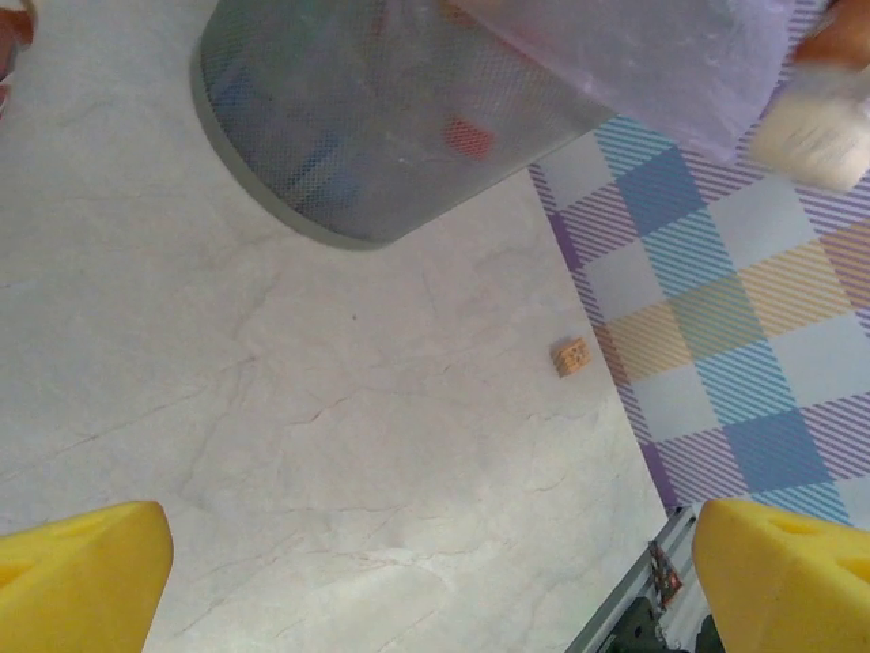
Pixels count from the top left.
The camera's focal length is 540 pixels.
Scanning this image left to right, as in English, would you reach the thin plastic liner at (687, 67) after or before the centre?
(a) after
(b) before
-> a
Drag the thin plastic liner horizontally toward the nearest side edge of the frame. Which of its sides is at the front, left or right?
(a) left
(b) right
-> b
